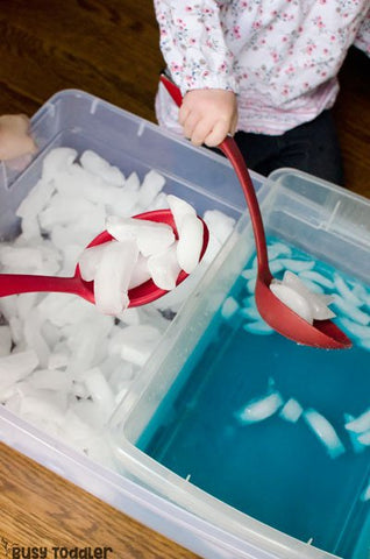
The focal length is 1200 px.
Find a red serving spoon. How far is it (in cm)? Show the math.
Location: (265, 277)
Edges: (163, 75), (312, 345)
Size in pixels = √((312 − 163)² + (345 − 75)²) = 308 px
True size ≈ 24.8 cm
Depth = focal length × true size ÷ size in pixels = 1200 × 24.8 ÷ 308 = 96.6 cm
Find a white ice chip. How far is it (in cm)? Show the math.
Location: (114, 276)
Edges: (106, 313), (125, 241)
Size in pixels = √((125 − 106)² + (313 − 241)²) = 74 px
True size ≈ 5.7 cm
Depth = focal length × true size ÷ size in pixels = 1200 × 5.7 ÷ 74 = 92.4 cm
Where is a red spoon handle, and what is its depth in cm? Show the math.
Location: (244, 183)
Edges: (163, 73), (270, 281)
Size in pixels = √((270 − 163)² + (281 − 73)²) = 234 px
True size ≈ 19.1 cm
Depth = focal length × true size ÷ size in pixels = 1200 × 19.1 ÷ 234 = 97.9 cm
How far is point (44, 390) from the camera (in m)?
0.988
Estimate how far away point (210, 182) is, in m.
1.127
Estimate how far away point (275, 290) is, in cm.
97.3
